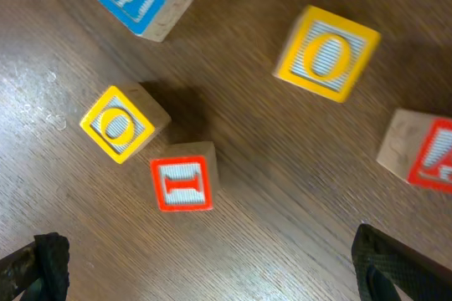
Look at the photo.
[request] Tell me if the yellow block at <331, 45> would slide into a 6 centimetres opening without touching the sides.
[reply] yes
